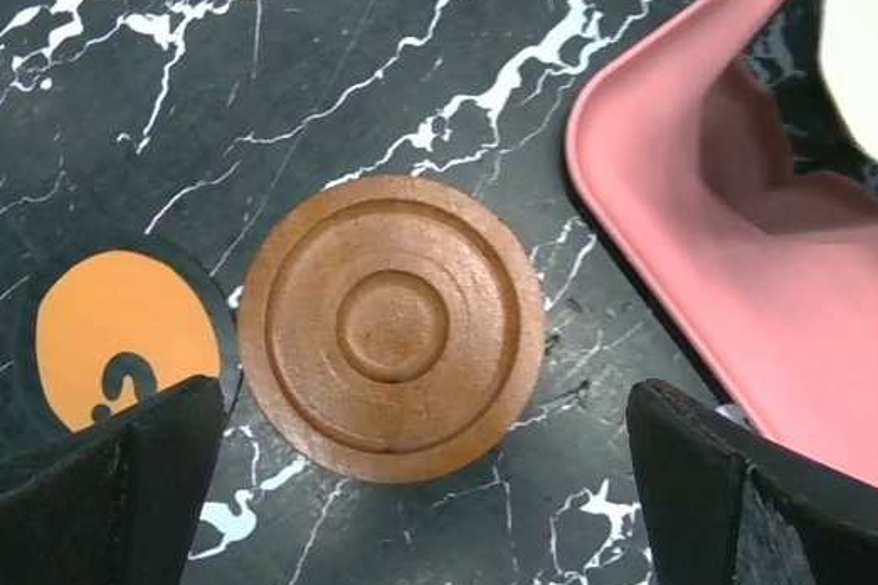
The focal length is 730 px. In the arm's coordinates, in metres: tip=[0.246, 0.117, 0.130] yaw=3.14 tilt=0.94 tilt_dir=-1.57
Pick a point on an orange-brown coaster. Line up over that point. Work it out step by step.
Orange-brown coaster: pixel (391, 300)
Going straight down, the gripper lands at: (433, 376)
Offset right in the picture ~ -0.015 m
Offset up in the picture ~ 0.028 m
Picture right, in the arm's axes = (cos(yaw), sin(yaw)) = (cos(3.14), sin(3.14)) = (-1.000, 0.002)
Picture up, in the arm's axes = (-sin(yaw), cos(yaw)) = (-0.002, -1.000)
Move = offset right * picture right + offset up * picture up = -0.015 * (-1.000, 0.002) + 0.028 * (-0.002, -1.000) = (0.015, -0.028) m
New position = tip + move = (0.246, 0.117) + (0.015, -0.028) = (0.261, 0.089) m
Distance to move = sqrt(0.015**2 + (-0.028)**2) = 0.032 m
Already lined up (within 0.02 m)? 0.032 >= 0.02, so no
